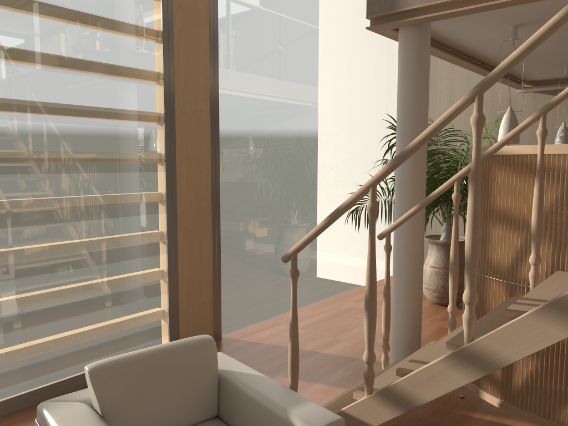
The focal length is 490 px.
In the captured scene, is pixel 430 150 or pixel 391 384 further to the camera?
pixel 430 150

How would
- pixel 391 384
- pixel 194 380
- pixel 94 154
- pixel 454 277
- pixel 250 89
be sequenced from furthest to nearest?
1. pixel 250 89
2. pixel 94 154
3. pixel 454 277
4. pixel 194 380
5. pixel 391 384

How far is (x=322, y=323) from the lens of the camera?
4.74 m

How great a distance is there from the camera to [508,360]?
5.63 feet

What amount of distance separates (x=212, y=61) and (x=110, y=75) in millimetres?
965

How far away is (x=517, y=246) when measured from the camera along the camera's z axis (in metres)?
2.77

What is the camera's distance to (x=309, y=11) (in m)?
5.02

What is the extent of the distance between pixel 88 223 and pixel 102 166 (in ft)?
1.34

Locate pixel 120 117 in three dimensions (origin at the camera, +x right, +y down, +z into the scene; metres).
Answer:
(-1.15, -0.67, 3.46)

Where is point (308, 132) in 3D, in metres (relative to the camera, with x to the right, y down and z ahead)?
(0.26, -0.84, 5.14)

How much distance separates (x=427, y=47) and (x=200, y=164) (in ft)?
6.41

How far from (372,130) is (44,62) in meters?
4.03

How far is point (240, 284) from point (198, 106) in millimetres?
1643

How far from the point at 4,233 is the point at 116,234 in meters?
0.74

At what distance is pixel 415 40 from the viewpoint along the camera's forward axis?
3.10 m

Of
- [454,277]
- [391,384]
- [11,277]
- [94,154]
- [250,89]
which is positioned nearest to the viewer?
[391,384]

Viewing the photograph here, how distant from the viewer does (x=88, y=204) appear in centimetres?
333

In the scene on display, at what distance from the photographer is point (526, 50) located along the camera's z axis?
5.31ft

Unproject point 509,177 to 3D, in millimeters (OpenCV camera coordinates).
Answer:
(1284, -204, 2801)

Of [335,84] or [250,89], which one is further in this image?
[335,84]

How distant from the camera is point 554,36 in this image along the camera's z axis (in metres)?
3.64

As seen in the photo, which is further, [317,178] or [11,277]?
[317,178]

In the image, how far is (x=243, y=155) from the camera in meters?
4.43
